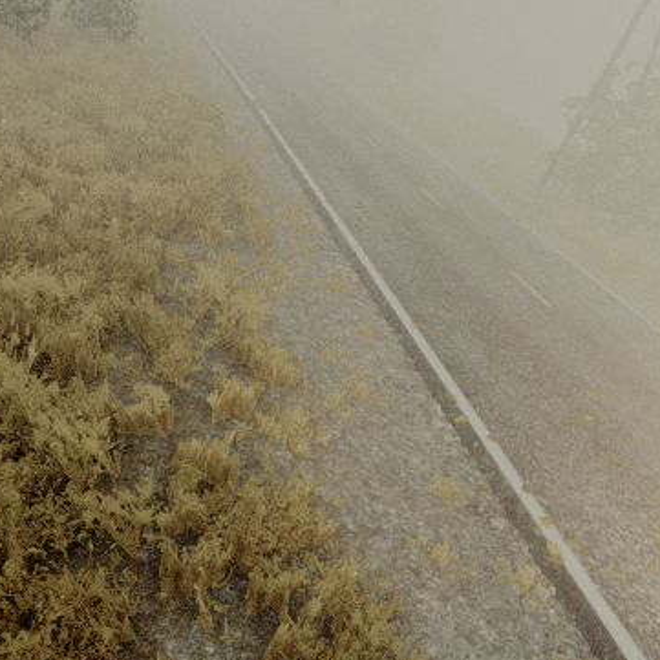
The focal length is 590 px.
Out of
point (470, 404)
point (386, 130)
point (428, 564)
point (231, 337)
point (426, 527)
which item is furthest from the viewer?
point (386, 130)

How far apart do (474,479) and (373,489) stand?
4.01 ft

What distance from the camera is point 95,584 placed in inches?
112

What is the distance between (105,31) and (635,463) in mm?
18205

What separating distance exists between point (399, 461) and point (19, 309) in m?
3.81

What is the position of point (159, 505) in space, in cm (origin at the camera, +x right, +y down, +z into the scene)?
(-116, 122, 393)

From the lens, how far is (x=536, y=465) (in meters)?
6.04

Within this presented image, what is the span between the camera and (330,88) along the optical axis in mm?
28510

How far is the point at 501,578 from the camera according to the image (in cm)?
455

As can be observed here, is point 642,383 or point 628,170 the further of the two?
point 628,170

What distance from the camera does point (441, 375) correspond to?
722 centimetres

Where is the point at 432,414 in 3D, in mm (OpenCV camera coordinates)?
(1179, 992, 6560)

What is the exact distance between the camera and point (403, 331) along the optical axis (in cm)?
810

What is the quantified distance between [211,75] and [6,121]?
505 inches

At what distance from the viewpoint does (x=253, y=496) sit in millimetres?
3784

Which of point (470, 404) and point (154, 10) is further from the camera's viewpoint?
point (154, 10)

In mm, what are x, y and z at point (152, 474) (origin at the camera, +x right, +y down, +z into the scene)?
(-1380, 1154, 4525)

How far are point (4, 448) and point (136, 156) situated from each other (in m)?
7.74

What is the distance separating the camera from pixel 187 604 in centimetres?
359

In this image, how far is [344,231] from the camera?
433 inches

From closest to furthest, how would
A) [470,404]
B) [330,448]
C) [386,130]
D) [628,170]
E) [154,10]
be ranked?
[330,448], [470,404], [628,170], [386,130], [154,10]

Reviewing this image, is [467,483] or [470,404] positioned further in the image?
[470,404]
